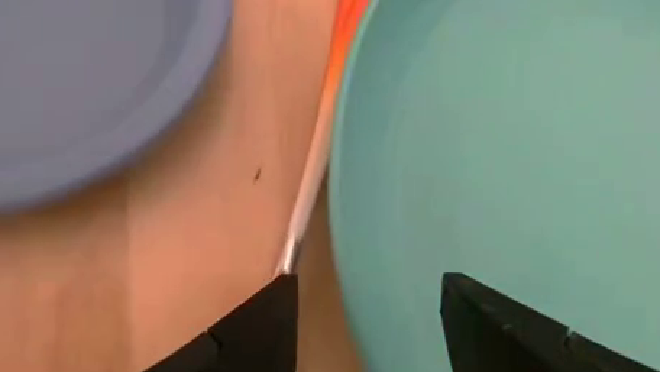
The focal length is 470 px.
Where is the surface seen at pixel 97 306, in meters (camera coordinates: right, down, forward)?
(-0.065, 0.034, 0.128)

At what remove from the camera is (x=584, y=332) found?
15.3cm

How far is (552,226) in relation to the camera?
0.526 feet

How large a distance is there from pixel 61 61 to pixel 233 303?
0.09 metres

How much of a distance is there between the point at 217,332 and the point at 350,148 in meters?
0.08

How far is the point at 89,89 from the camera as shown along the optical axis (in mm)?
142

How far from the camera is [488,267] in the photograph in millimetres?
151

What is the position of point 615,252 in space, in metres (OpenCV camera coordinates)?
(0.100, 0.023, 0.163)

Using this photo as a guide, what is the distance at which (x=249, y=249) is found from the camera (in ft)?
0.46

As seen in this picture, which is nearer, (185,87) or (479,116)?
(185,87)

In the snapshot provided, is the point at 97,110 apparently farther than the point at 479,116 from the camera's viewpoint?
No

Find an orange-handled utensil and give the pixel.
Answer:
(329, 107)

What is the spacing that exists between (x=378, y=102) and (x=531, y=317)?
90 millimetres

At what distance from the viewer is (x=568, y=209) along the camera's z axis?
163mm

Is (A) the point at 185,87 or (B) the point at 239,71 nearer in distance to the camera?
(A) the point at 185,87

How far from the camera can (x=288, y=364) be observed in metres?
0.09

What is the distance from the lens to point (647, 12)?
0.625 ft

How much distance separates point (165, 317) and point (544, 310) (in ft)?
0.39
